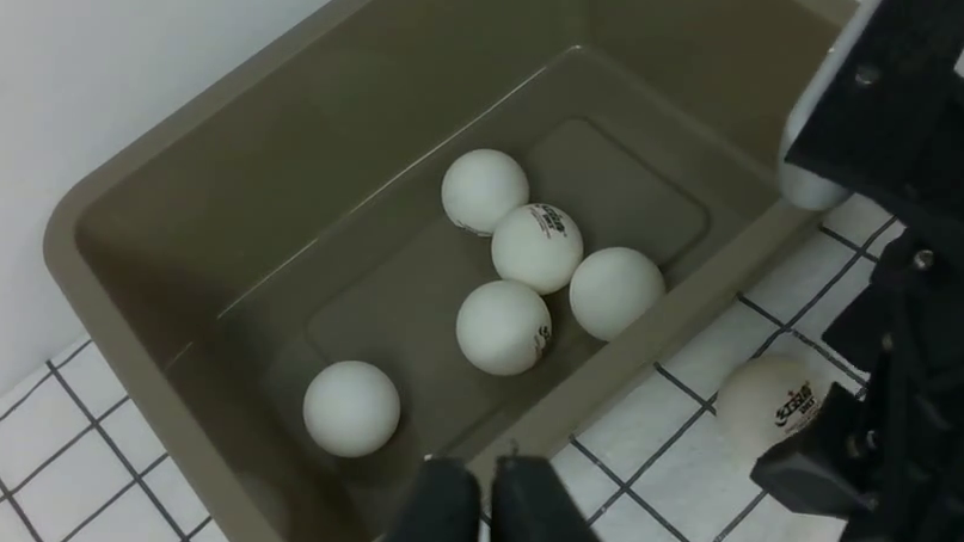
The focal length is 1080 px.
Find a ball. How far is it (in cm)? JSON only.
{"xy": [504, 313], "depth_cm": 43.3}
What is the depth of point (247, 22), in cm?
48.4
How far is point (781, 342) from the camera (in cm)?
44.3
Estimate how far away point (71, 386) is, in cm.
51.1
